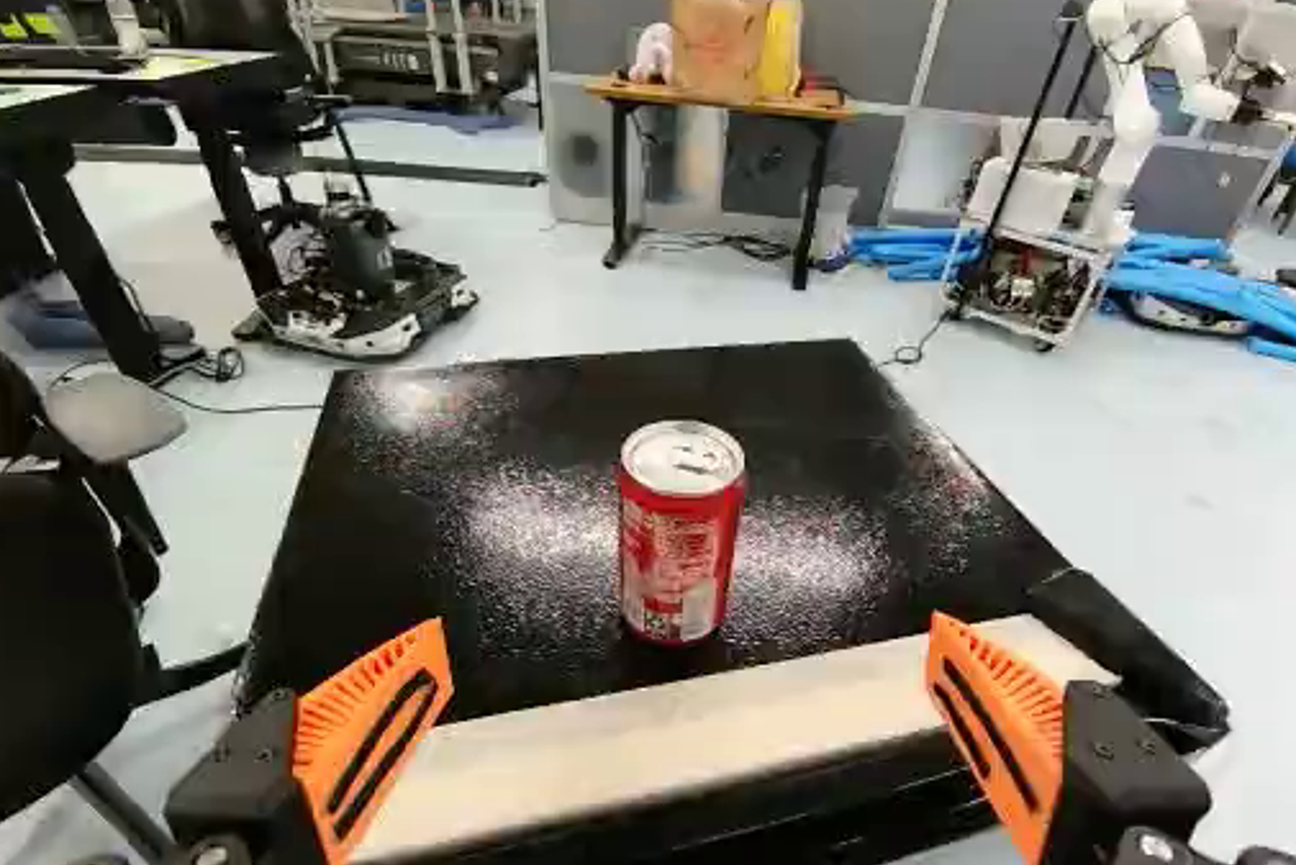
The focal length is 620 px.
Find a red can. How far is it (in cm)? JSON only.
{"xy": [678, 550], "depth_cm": 26.9}
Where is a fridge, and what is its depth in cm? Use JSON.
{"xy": [445, 486], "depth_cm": 40.0}
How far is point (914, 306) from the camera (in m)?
2.80
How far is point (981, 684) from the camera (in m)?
0.15
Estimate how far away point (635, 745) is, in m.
0.27
